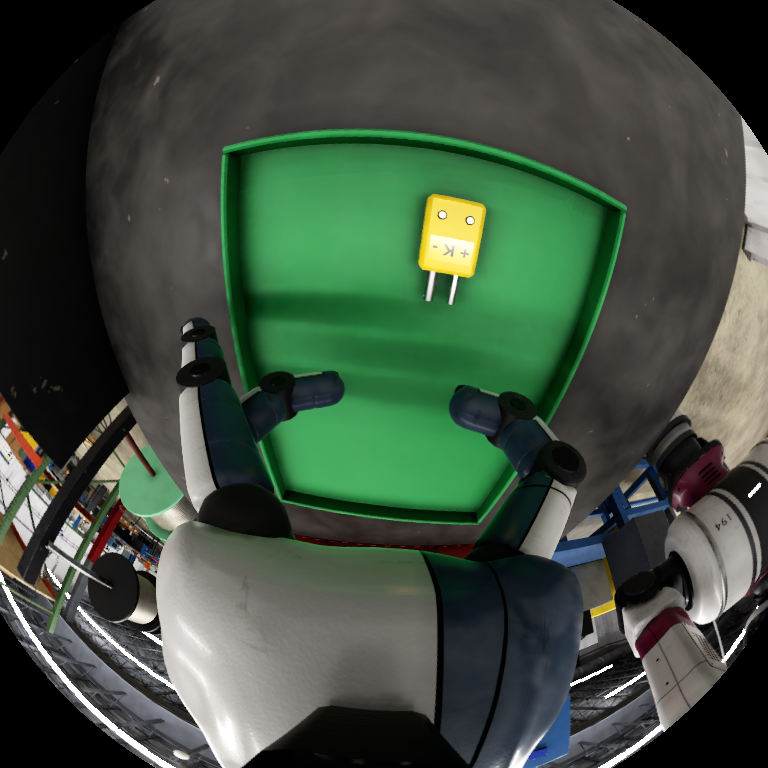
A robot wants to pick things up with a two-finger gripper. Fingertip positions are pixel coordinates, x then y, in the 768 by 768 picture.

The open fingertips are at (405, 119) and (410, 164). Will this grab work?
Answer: Yes

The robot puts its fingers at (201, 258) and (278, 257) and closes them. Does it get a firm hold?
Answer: Yes

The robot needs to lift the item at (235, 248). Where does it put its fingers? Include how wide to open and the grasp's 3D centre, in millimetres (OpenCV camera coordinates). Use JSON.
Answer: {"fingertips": [[431, 171], [437, 120]], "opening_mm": 27, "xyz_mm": [22, -104, 84]}

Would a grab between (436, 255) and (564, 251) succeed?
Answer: No

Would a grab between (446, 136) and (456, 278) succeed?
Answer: No

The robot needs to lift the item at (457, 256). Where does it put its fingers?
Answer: [[395, 242], [493, 259]]

